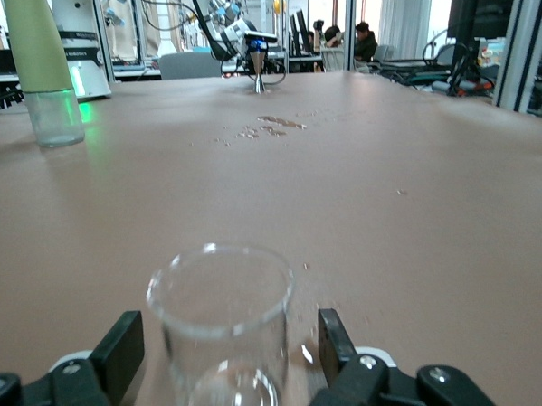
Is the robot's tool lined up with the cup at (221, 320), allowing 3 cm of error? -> Yes
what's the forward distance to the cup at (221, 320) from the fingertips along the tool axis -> 0.023 m
